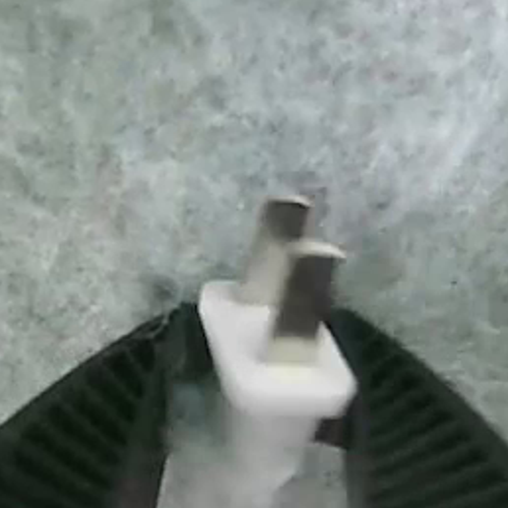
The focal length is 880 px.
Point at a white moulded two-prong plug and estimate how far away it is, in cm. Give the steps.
Position in the image: (288, 381)
Edge pixels: (224, 392), (356, 391)
Apparent size = √((356 - 224)² + (392 - 391)²) = 132 px
Physical size ≈ 1.5 cm
Depth = focal length · physical size / apparent size = 880 · 1.5 / 132 = 10.0 cm
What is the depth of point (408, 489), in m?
0.092
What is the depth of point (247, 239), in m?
0.117
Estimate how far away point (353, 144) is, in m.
0.114
